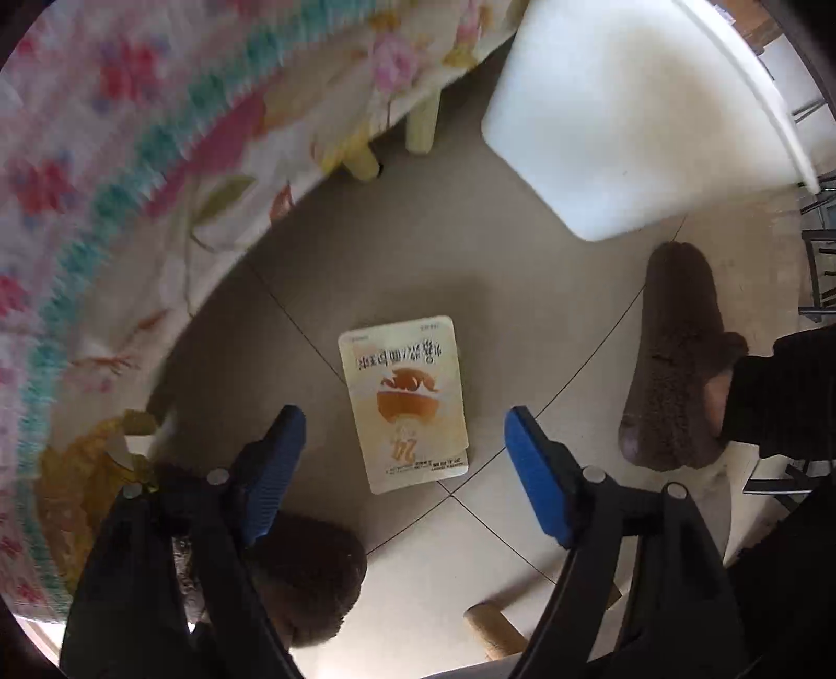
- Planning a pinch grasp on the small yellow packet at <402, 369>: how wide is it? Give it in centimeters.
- 8.7 cm.
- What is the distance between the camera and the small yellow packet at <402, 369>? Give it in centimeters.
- 24.9 cm.
